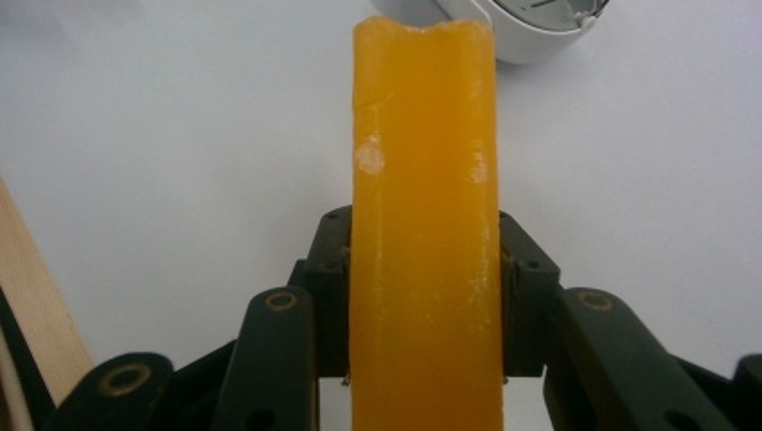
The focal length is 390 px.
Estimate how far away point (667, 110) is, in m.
0.242
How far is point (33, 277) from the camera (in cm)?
19.4
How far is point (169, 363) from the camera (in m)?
0.061
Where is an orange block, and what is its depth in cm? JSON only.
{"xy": [425, 273], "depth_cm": 7.6}
